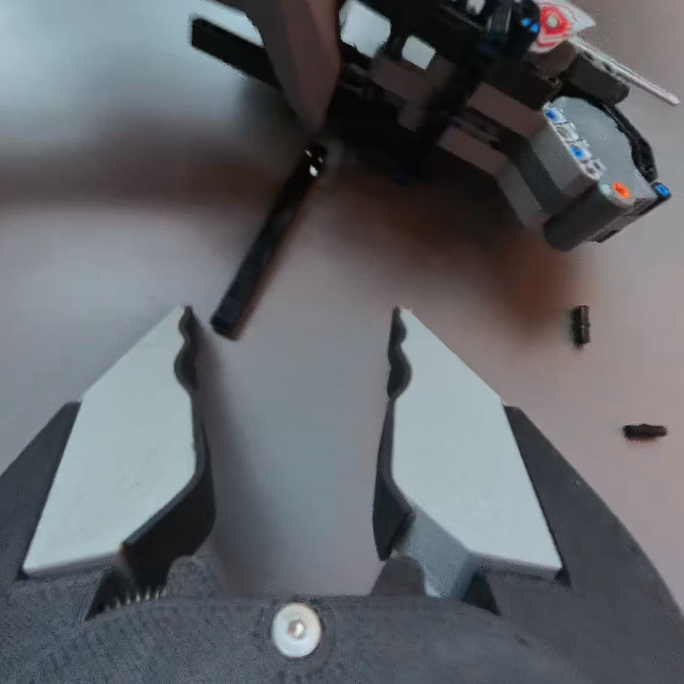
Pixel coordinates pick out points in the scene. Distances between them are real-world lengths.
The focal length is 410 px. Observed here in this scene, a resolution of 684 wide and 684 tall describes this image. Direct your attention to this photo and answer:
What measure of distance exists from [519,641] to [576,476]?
0.04 metres

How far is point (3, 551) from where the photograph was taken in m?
0.06

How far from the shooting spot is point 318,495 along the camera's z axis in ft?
0.48

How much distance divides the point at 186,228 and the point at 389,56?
9.1 cm

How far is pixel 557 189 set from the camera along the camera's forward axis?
0.14 metres

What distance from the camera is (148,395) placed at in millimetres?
88

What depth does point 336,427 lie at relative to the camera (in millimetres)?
153

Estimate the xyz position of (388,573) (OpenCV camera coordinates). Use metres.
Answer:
(0.006, 0.034, 0.060)

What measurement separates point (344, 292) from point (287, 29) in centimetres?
8.6

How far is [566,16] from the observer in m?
0.14

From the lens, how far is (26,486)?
0.07 meters

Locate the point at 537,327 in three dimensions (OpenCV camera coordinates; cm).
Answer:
(8.1, -0.6, 18.5)

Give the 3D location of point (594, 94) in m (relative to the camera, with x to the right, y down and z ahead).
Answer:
(0.088, -0.089, 0.161)

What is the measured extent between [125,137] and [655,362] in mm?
243

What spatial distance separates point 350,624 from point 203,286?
0.417 feet

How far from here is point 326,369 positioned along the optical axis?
0.16m

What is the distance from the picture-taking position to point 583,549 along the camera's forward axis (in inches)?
2.65
